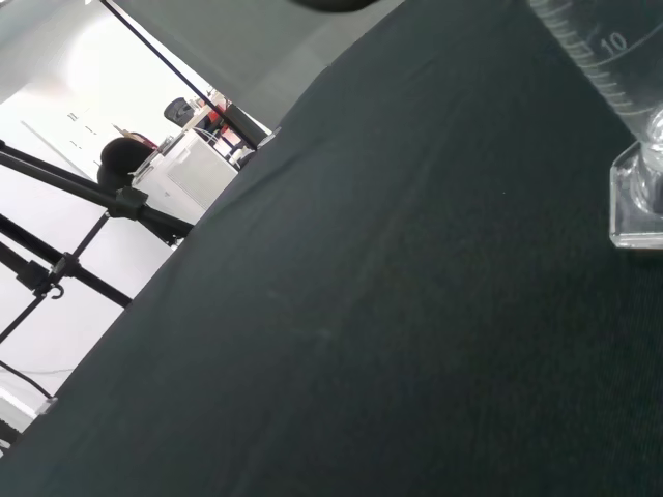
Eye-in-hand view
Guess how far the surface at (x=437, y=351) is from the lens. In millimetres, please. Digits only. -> 188
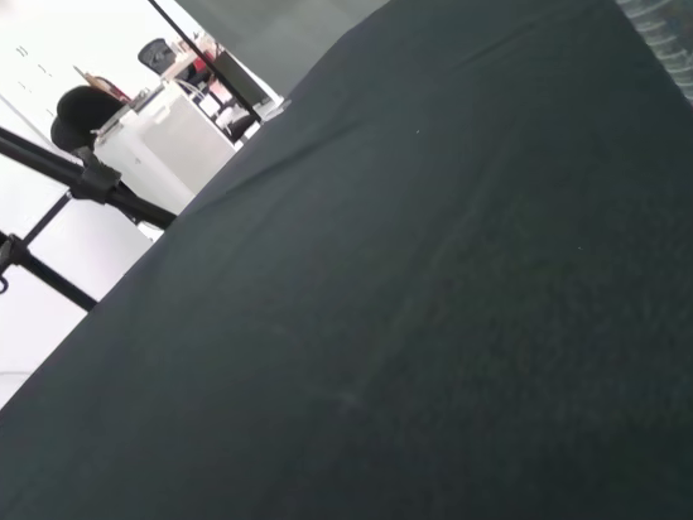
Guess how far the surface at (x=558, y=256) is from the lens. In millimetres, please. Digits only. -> 233
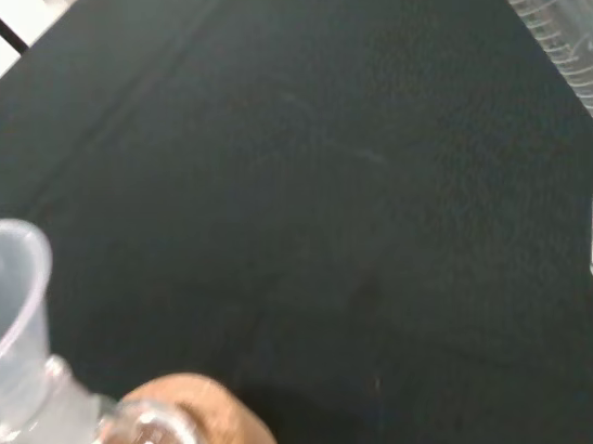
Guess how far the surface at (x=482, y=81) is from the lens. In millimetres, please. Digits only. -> 336
